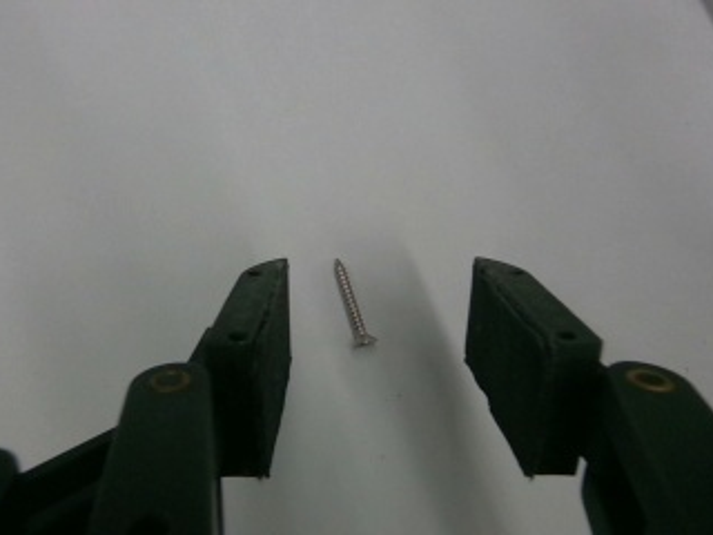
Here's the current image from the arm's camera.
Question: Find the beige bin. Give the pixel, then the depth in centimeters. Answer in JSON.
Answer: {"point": null, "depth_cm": null}

Question: Could you work out the distance between the spot at pixel x=473, y=50 and the spot at pixel x=620, y=56 in centimeters? A rough figure will do. Answer in JSON.
Answer: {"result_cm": 5}

